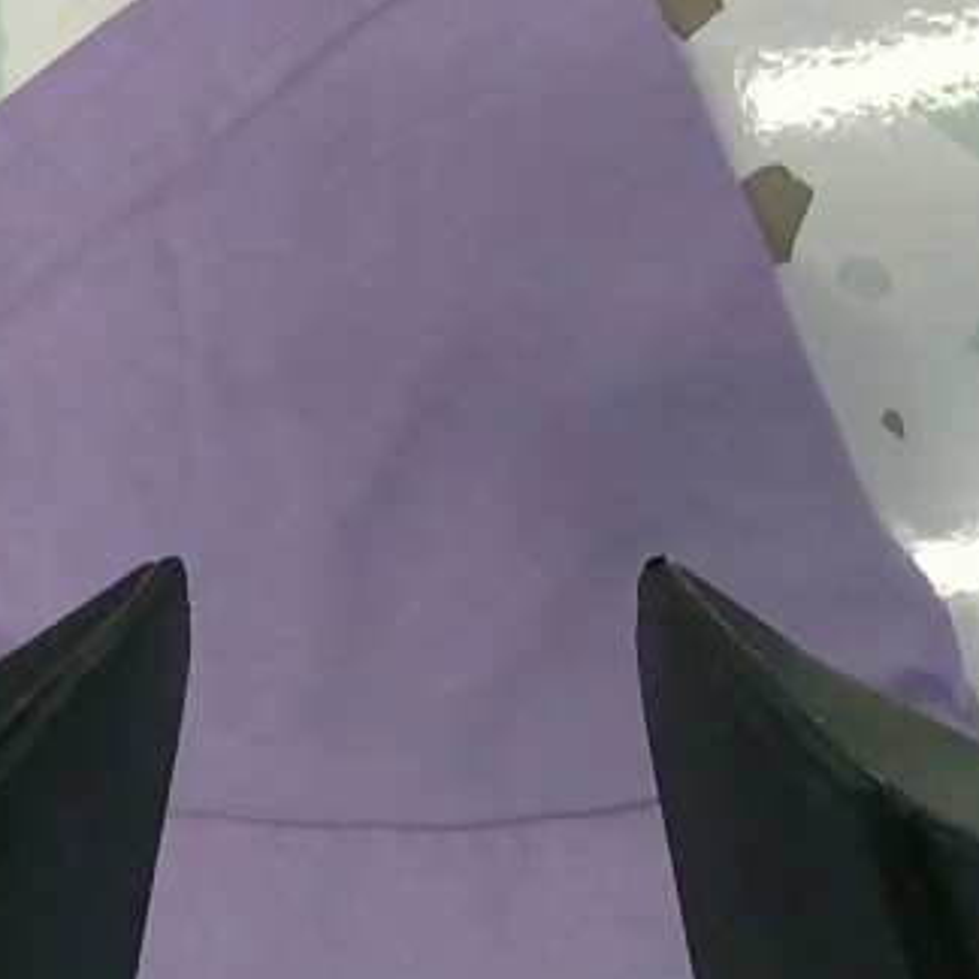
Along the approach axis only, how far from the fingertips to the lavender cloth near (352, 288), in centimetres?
7.9 centimetres
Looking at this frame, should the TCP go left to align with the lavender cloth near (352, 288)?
Yes
